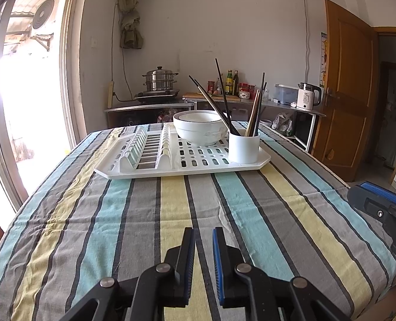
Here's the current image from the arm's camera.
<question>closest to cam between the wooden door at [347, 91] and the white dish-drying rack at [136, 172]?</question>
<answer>white dish-drying rack</answer>
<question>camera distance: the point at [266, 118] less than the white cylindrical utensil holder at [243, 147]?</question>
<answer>No.</answer>
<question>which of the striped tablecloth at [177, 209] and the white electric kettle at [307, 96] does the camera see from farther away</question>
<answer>white electric kettle</answer>
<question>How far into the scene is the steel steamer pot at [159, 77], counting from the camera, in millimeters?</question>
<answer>1395</answer>
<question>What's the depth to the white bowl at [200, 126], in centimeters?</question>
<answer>42.7</answer>
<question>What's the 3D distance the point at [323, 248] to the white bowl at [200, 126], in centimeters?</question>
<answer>35.4</answer>
